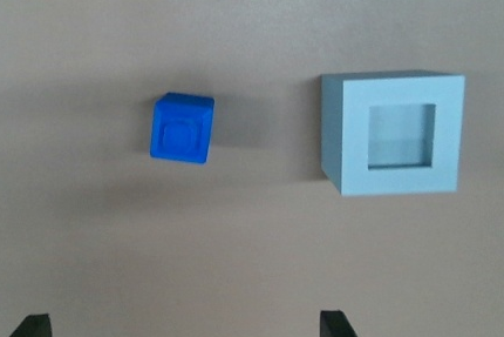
the blue block at x=392, y=123 left-right relation to gripper: Right
Wrist image vertical direction from the gripper's centerline for the blue block at x=392, y=123: Up
